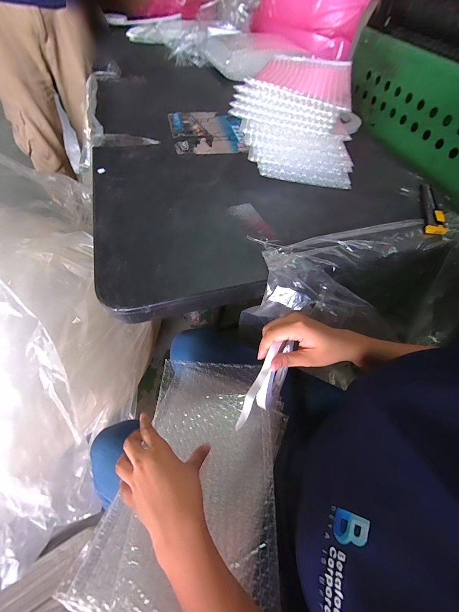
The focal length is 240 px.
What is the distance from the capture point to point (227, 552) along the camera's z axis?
29.3 cm

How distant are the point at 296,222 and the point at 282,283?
0.468 ft

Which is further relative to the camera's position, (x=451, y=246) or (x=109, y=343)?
(x=109, y=343)

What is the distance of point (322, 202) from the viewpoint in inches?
18.18

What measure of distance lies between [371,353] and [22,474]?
519 mm

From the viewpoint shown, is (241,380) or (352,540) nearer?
(352,540)

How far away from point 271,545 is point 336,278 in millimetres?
381

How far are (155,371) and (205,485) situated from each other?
2.295ft

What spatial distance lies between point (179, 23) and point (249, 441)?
142.3 cm

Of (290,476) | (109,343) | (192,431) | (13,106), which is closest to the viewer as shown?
(290,476)

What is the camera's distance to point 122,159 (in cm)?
48.6

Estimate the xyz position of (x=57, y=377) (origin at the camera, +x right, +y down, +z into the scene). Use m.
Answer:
(-0.284, 0.117, 0.398)

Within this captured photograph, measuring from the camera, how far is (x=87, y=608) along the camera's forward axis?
10.24 inches

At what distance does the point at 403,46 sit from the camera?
25.51 inches

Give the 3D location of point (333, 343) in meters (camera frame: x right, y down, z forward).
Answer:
(0.133, 0.048, 0.310)

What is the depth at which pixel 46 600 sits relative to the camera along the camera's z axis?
51.9 centimetres

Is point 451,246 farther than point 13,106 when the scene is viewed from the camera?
No

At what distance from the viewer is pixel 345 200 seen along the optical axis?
47.5 centimetres

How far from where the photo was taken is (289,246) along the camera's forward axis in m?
0.386

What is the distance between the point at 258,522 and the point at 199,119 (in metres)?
0.807

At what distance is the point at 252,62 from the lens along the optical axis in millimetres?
681

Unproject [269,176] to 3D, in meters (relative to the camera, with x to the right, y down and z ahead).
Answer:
(0.080, -0.258, 0.481)

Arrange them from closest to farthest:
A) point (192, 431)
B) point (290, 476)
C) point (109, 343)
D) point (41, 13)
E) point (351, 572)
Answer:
1. point (351, 572)
2. point (290, 476)
3. point (192, 431)
4. point (109, 343)
5. point (41, 13)
